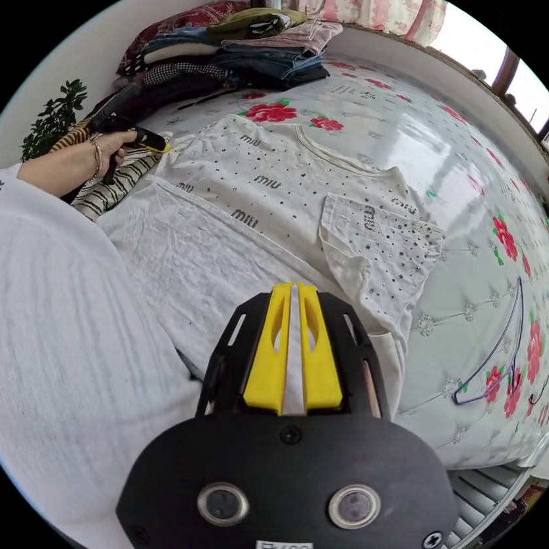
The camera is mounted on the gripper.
What's the distance from my viewpoint to the white studded short sleeve shirt at (263, 186)? A rough figure will do. Use a full sentence.
Looking through the camera, the white studded short sleeve shirt at (263, 186) is about 37 centimetres away.
Report the depth value at the surface at (306, 132). A rough figure will do. Tell me briefly.
The surface at (306, 132) is at a depth of 45 centimetres.
Estimate the camera's range to the surface at (155, 246). A rough figure will do. Use a full sentence.
The surface at (155, 246) has a depth from the camera of 34 centimetres.
Can you tell how far the surface at (440, 379) is from the camera? A rough figure will do. Use a full sentence.
The surface at (440, 379) lies at roughly 22 centimetres from the camera.
The surface at (232, 366) nearer to the lens than the surface at (236, 257)? (yes/no)
Yes
I want to know how far the surface at (345, 185) is from the surface at (155, 246). A rough figure will do. Use a full sentence.
Measured in 3D, the distance from the surface at (345, 185) to the surface at (155, 246) is 42 centimetres.
Estimate depth: the surface at (354, 156). A rough figure will do. Tell me briefly.
The surface at (354, 156) is at a depth of 41 centimetres.
Depth reading at the surface at (345, 185)? A rough figure will do. Use a full sentence.
Relative to the camera, the surface at (345, 185) sits at a depth of 36 centimetres.
